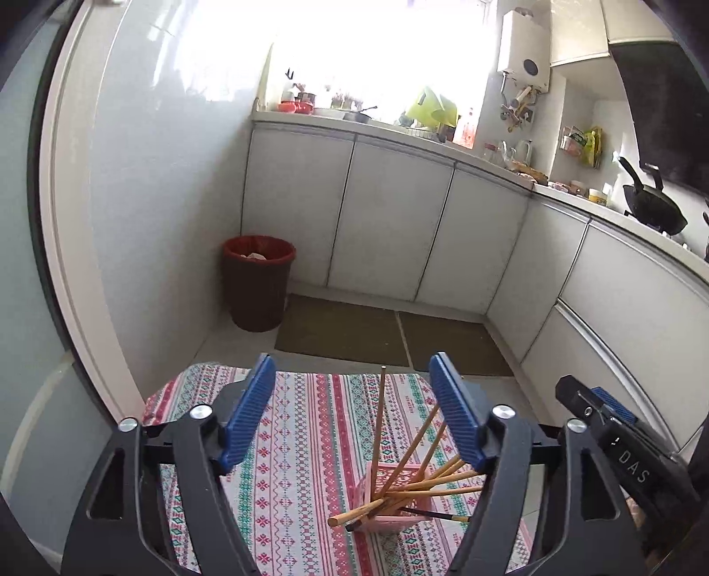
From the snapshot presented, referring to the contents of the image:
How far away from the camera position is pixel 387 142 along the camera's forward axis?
892 millimetres

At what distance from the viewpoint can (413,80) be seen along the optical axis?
1224 millimetres

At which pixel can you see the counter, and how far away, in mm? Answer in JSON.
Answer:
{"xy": [399, 133], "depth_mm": 874}

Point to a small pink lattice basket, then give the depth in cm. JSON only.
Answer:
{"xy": [401, 496], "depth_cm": 24.4}

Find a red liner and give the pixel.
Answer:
(277, 255)

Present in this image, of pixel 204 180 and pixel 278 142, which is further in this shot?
pixel 278 142

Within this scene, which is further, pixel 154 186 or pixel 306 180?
pixel 306 180

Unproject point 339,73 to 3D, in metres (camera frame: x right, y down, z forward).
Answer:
(-0.087, -1.222, 1.186)

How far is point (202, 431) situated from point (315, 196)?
100.2cm

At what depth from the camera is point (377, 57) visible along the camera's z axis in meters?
1.15

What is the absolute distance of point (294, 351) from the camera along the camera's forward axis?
0.91 metres

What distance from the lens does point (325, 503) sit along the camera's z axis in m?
0.29

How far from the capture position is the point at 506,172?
921mm

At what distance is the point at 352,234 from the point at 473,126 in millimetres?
1059

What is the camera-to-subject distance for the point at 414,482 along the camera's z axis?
10.06 inches

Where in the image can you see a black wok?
[654, 206]

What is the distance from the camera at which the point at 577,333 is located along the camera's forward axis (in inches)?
26.07

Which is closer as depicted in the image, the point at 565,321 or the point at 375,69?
the point at 565,321

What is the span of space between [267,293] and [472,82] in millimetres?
1641

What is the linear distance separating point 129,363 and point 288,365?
1.685ft

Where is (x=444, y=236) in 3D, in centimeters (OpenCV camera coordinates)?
(36.8, -21.9, 106.7)
